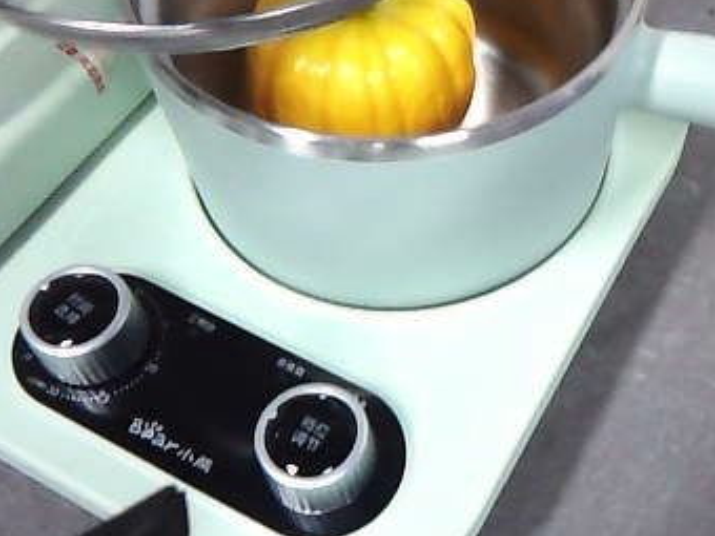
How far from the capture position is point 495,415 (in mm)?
295

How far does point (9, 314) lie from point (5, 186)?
0.140 ft

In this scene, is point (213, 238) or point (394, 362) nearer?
point (394, 362)

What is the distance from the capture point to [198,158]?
0.976 ft

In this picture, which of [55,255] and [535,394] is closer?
[535,394]

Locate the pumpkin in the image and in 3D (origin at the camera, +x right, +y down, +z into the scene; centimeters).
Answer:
(362,51), at (0.2, -7.1, 31.6)

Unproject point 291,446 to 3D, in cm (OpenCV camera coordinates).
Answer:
(-1.9, 5.1, 27.5)

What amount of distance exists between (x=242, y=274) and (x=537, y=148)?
4.73 inches

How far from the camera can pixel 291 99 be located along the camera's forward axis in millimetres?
324

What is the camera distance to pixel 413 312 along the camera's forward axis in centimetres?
31.8

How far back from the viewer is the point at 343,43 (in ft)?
1.041

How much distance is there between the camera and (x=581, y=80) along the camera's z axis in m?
0.253

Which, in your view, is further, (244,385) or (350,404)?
(244,385)

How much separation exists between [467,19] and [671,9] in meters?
0.184

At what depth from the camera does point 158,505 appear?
11.7cm

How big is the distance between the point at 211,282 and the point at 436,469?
0.339 ft

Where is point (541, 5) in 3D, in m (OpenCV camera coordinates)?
(0.066, -0.096, 0.341)

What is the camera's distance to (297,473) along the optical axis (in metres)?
0.271
